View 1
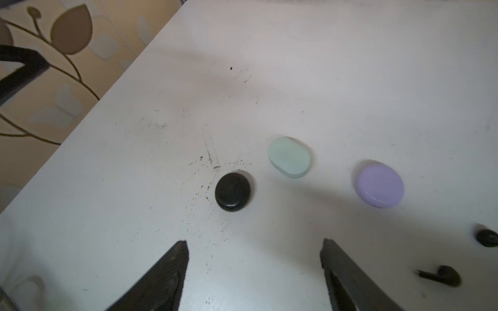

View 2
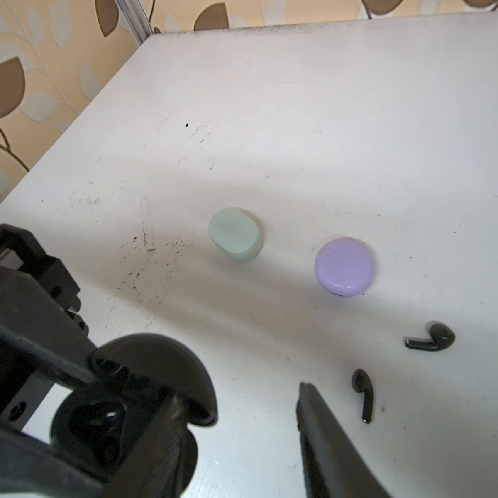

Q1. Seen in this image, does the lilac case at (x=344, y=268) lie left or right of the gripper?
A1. Right

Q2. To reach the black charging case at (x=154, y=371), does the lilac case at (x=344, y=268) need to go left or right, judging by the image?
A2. Left

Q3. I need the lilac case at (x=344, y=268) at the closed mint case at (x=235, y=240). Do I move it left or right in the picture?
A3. Left

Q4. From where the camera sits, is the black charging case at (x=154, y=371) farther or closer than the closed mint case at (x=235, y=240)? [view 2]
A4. Closer

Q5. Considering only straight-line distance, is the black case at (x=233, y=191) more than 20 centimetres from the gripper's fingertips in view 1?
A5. No

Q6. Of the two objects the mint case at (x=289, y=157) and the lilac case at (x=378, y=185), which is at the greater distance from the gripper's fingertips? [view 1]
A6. The lilac case

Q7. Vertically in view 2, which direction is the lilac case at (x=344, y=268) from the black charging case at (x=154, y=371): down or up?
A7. Up

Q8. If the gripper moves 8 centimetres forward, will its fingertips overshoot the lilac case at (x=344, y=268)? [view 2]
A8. No

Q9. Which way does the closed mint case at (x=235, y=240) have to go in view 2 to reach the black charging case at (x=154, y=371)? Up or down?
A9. Down

